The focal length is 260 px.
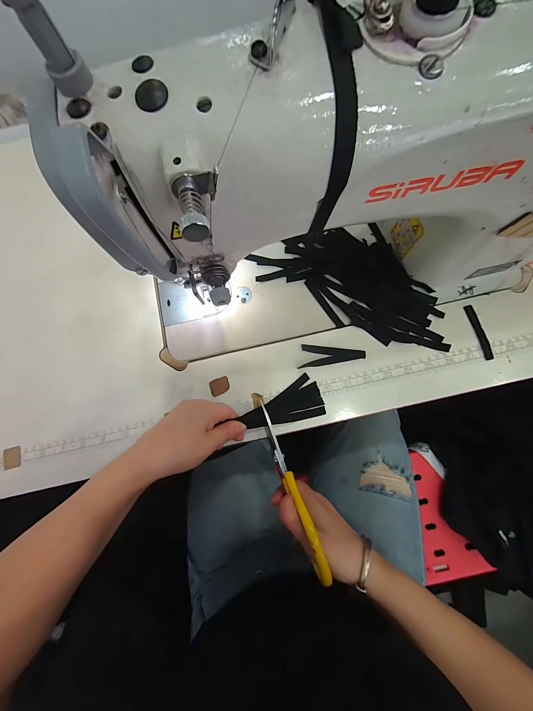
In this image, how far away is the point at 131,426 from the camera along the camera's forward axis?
12.68 inches

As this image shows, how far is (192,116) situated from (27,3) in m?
0.066

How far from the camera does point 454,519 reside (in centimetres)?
53.2

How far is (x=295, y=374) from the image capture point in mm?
323

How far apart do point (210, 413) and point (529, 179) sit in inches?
12.11

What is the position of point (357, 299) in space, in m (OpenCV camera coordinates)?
(0.120, -0.074, 0.338)

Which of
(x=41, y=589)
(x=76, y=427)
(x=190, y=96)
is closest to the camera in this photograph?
(x=190, y=96)

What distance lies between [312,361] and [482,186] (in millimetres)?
213

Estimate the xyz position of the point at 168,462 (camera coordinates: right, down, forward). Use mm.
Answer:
(-85, 93, 222)

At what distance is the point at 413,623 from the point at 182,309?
0.398 meters

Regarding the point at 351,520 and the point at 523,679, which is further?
the point at 351,520

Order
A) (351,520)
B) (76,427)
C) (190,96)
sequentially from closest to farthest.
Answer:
(190,96), (76,427), (351,520)

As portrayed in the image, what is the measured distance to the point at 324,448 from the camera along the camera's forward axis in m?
0.554

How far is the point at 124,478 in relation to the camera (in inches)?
8.42

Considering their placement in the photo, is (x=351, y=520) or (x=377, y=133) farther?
(x=351, y=520)

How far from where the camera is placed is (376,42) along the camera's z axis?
12.2cm

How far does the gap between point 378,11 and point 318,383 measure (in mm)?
281

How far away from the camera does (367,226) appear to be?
1.157 feet

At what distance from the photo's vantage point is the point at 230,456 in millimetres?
484

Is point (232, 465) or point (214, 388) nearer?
point (214, 388)

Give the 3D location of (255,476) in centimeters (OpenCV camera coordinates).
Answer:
(-2.1, 23.4, 49.4)

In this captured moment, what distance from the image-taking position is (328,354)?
1.067 ft

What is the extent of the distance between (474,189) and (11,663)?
1.545 feet
